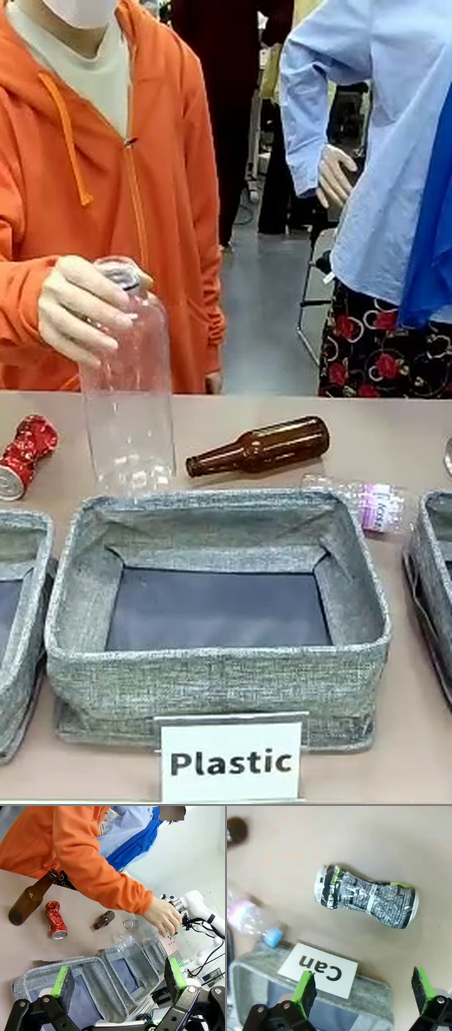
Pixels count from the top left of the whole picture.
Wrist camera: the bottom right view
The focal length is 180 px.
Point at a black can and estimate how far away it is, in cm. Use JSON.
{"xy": [366, 904], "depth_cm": 23.0}
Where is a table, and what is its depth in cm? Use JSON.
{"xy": [408, 843], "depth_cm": 23.5}
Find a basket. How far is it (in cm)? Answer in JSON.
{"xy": [371, 993], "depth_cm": 26.8}
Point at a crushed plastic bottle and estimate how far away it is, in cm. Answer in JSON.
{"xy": [245, 915], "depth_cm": 24.7}
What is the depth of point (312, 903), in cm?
27.9
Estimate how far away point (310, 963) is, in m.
0.270
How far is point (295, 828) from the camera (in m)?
0.241
